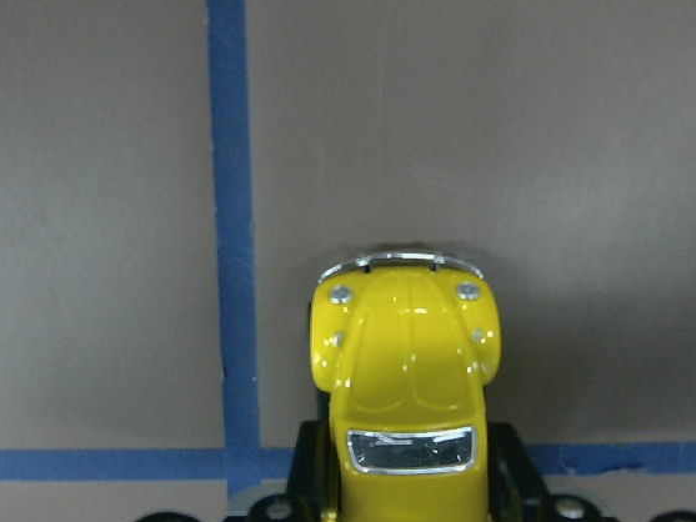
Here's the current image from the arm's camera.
**Question:** Where in the image can you see the car? Not visible? Then just say "missing".
**Answer:** (409, 359)

